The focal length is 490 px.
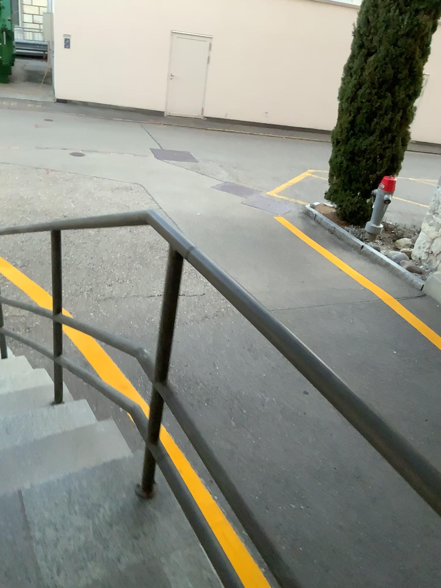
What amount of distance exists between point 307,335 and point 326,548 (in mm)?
1993

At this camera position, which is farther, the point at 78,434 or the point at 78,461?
the point at 78,434

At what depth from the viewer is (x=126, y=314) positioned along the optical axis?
4164mm

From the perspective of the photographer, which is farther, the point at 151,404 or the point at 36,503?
the point at 36,503

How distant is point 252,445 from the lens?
309 centimetres

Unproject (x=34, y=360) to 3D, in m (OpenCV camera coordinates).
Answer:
(-1.29, 0.51, 3.41)

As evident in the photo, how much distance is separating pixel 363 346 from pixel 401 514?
5.47 feet

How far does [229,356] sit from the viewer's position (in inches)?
152

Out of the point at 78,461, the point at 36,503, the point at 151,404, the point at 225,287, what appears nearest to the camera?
the point at 225,287

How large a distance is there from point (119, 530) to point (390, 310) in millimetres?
4024

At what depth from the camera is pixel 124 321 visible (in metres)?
4.09

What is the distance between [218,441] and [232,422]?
9.1 inches

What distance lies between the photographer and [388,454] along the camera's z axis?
2.23 feet

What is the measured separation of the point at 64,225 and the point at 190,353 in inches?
88.2

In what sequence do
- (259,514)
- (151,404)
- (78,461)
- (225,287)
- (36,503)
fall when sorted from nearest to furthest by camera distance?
(225,287), (151,404), (36,503), (78,461), (259,514)

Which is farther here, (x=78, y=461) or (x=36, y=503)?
(x=78, y=461)

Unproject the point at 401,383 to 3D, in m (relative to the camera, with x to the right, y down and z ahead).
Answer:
(1.43, 0.75, 3.84)

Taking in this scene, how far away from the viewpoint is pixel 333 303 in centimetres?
484

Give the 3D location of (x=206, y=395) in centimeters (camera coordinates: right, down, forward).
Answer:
(-9, 75, 343)

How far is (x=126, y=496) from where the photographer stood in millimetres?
1604

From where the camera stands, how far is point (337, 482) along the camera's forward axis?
2.92 metres

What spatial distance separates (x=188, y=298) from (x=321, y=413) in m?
1.69

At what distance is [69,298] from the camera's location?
4406 millimetres
